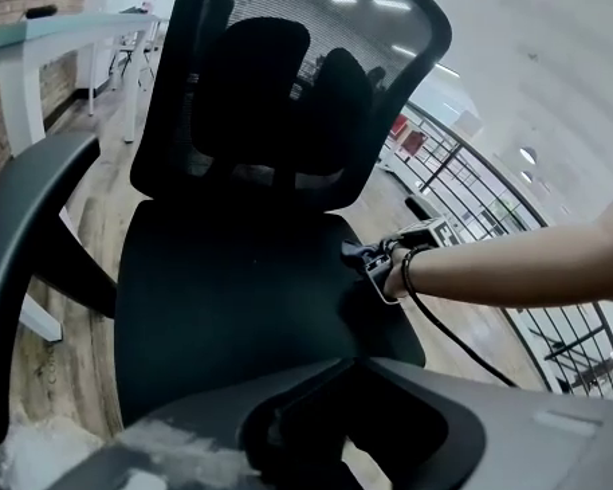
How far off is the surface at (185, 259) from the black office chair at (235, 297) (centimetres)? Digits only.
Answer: 9.6
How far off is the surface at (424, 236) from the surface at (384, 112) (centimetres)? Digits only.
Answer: 29.2
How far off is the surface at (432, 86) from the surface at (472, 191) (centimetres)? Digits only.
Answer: 366.4
